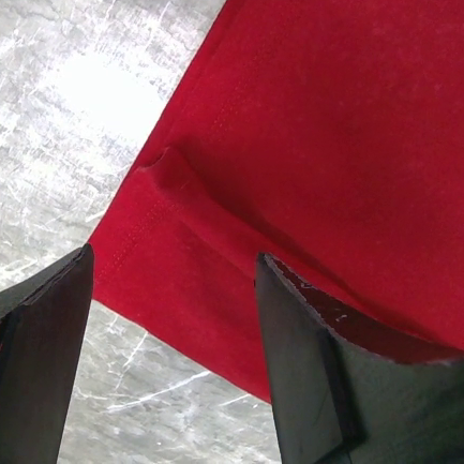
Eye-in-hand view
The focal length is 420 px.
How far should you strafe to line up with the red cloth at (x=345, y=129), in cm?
7.9 cm to the right

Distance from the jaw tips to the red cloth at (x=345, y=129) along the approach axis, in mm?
about 77 mm

